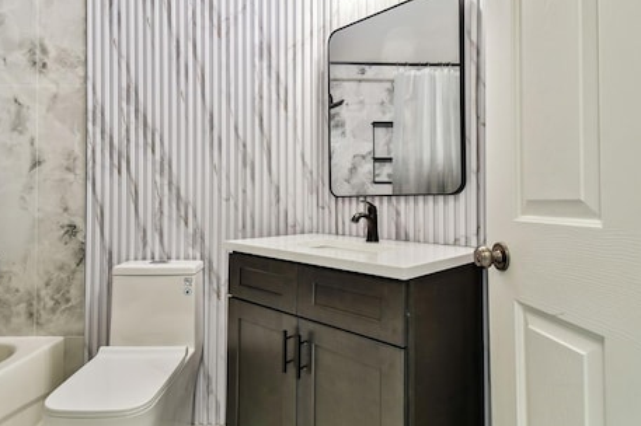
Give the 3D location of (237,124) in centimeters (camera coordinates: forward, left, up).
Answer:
(209, 43, 46)

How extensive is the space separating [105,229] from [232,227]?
2.14 ft

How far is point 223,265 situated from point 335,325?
961 millimetres

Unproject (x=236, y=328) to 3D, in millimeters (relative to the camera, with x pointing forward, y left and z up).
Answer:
(1687, 352, -478)

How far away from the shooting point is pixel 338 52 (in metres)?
1.96

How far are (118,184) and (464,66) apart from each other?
67.6 inches

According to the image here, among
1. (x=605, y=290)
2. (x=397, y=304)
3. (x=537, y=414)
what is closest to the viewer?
(x=605, y=290)

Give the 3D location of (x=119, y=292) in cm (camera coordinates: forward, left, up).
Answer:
(190, 96, -38)

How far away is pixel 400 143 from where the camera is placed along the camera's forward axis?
1801mm

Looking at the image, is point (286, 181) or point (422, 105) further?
point (286, 181)

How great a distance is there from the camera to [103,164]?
2.04m

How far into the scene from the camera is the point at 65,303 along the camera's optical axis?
2069 millimetres

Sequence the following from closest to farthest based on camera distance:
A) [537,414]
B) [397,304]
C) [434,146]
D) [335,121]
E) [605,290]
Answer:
[605,290], [537,414], [397,304], [434,146], [335,121]

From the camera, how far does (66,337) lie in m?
2.07

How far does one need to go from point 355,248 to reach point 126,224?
48.0 inches

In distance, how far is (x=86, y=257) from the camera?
2057 millimetres

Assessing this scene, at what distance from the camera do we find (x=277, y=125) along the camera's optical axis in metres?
2.09

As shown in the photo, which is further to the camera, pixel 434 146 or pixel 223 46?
pixel 223 46

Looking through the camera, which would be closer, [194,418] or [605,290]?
[605,290]

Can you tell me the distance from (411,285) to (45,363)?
1.82 m

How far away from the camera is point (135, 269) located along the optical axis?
6.27 ft

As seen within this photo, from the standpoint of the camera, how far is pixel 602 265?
2.22 ft

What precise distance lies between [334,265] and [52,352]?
1.60 metres
